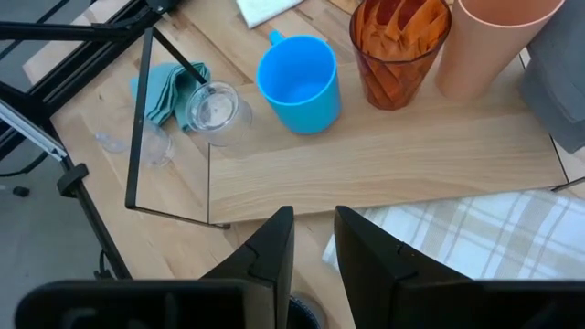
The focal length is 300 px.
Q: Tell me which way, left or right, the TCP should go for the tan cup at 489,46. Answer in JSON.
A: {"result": "right"}
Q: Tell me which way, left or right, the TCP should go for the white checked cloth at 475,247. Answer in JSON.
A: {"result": "right"}
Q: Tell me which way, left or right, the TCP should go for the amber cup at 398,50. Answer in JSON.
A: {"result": "right"}
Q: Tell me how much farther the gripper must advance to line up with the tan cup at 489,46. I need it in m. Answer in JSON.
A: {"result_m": 0.181}
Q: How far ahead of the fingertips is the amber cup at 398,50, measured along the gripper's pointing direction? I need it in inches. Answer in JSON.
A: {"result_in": 11.0}
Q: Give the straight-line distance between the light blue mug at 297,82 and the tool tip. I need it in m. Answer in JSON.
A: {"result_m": 0.305}
